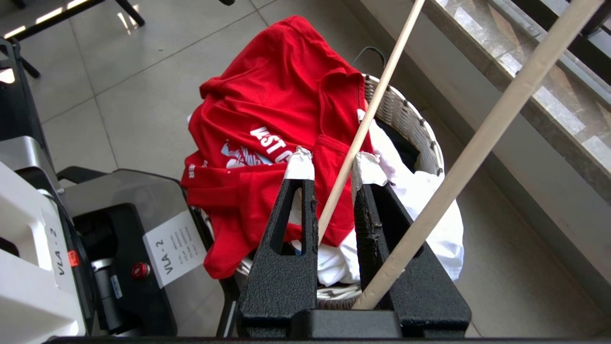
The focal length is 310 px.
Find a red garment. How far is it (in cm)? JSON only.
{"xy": [285, 98], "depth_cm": 48.6}
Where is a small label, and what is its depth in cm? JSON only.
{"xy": [113, 277], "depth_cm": 55.0}
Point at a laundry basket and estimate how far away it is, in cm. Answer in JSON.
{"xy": [397, 113], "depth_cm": 50.1}
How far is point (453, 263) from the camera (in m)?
0.384
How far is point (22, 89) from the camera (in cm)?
59.9
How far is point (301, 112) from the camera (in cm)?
49.0
